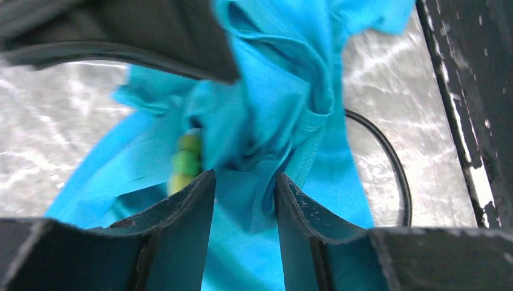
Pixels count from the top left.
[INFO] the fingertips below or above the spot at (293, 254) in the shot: above
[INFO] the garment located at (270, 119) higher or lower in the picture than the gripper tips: higher
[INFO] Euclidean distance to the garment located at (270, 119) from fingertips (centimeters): 4.2
